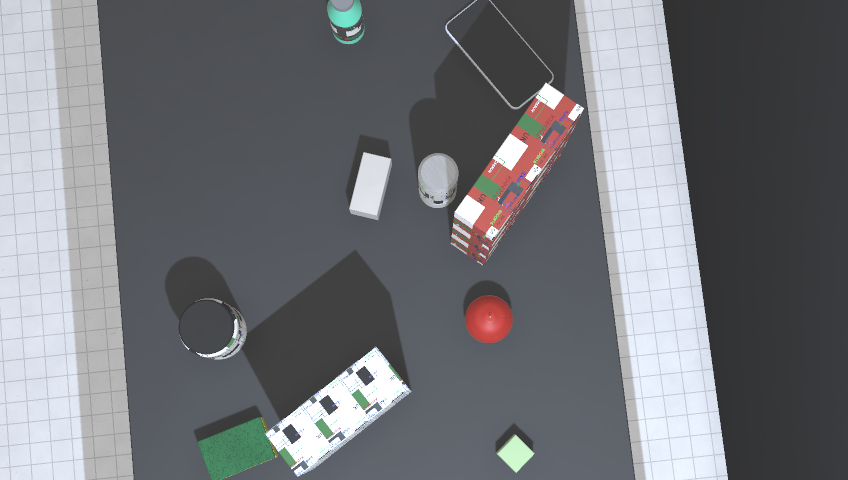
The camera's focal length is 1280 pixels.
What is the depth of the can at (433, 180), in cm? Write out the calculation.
Actual span ≈ 5.1 cm
Opposite edges: (418, 180), (457, 180)
Span in the image = 457 − 418 = 39 px
Depth = focal length × actual span / span in the image = 1280 × 5.1 / 39 = 167.4 cm
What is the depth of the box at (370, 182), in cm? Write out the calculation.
Actual span ≈ 8.6 cm
Opposite edges: (363, 216), (377, 156)
Span in the image = √((377 − 363)² + (216 − 156)²) = 62 px
Depth = focal length × actual span / span in the image = 1280 × 8.6 / 62 = 177.5 cm
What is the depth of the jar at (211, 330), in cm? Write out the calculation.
Actual span ≈ 7.6 cm
Opposite edges: (199, 355), (225, 303)
Span in the image = √((225 − 199)² + (355 − 303)²) = 58 px
Depth = focal length × actual span / span in the image = 1280 × 7.6 / 58 = 167.7 cm
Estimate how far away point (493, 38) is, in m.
1.825
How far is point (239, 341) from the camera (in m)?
1.728
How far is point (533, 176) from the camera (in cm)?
151.4
